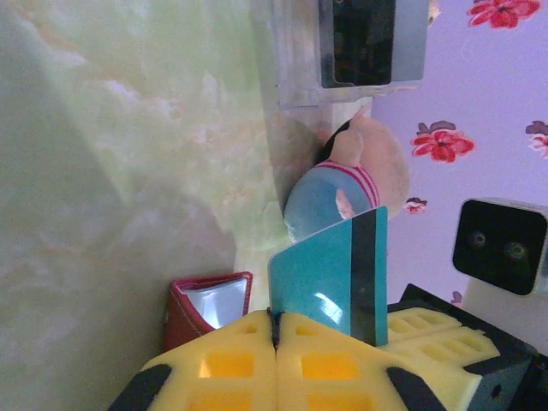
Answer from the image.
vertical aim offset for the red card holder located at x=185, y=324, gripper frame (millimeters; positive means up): -38
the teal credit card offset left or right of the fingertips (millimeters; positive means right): 15
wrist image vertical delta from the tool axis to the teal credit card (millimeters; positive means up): 3
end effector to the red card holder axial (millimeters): 27
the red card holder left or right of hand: left
